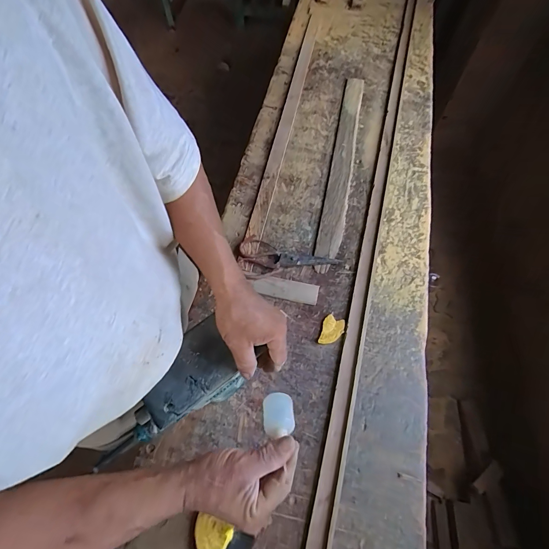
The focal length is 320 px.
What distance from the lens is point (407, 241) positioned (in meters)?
0.722

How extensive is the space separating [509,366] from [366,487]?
0.983 metres

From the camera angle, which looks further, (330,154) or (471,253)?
(471,253)

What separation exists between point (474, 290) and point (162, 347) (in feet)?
4.685

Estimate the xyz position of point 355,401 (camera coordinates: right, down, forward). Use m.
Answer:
(0.144, 0.225, 0.570)

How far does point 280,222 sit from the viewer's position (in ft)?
2.398

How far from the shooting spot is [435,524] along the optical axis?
106.9 centimetres

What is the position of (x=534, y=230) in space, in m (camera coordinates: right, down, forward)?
(1.005, -0.172, 1.246)

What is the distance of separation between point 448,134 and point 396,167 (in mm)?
1075

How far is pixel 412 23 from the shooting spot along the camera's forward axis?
1.126 m

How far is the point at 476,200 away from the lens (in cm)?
146.7

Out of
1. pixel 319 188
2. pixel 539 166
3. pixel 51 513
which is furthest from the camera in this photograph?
pixel 539 166

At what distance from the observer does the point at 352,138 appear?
0.846m

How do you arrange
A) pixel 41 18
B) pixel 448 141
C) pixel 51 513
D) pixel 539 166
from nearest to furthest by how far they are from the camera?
pixel 41 18 → pixel 51 513 → pixel 539 166 → pixel 448 141

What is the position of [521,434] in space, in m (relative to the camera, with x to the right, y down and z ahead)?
(0.817, 0.528, 1.072)

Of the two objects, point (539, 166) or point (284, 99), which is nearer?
point (284, 99)

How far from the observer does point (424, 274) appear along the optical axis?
68.9 centimetres

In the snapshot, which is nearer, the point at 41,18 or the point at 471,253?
the point at 41,18

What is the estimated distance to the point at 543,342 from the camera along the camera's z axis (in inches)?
45.63

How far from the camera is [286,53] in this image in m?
1.003

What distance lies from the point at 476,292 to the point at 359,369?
104.5 cm

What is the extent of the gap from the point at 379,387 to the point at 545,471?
2.770ft

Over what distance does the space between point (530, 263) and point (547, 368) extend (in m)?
0.393
